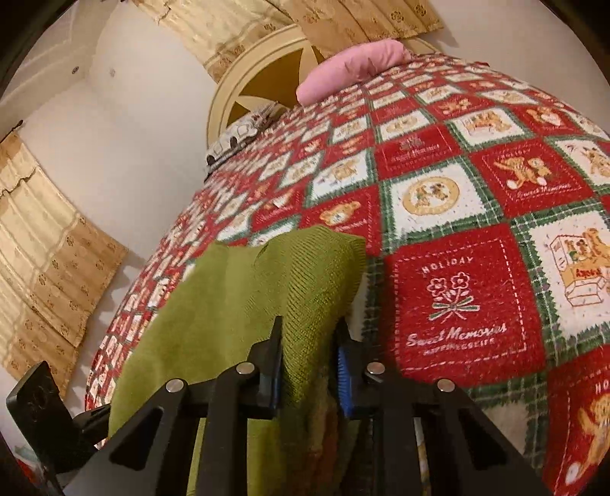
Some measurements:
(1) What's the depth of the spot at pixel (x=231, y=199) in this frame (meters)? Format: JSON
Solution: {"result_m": 0.530}
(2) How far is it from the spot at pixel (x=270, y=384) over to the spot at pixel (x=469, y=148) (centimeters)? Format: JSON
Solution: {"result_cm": 24.2}
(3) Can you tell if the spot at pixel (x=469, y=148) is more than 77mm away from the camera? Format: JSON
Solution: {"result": true}
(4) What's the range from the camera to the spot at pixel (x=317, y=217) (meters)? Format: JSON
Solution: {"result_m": 0.246}
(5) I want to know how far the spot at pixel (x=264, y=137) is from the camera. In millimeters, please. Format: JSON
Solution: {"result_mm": 1036}
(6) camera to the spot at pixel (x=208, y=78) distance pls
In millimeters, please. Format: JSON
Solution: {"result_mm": 1236}
